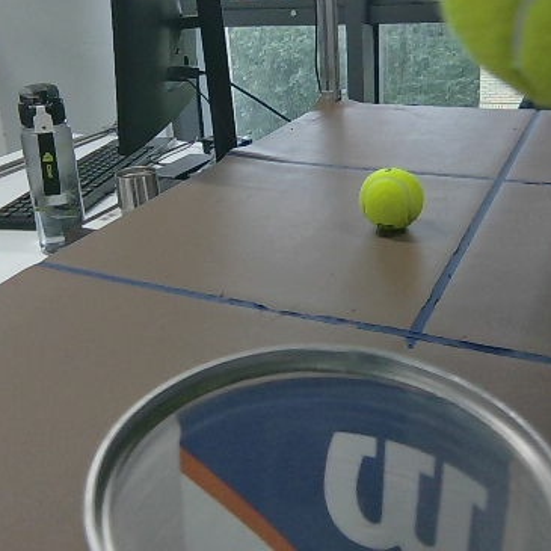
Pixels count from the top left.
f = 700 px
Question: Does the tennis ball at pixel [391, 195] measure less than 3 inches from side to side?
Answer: Yes.

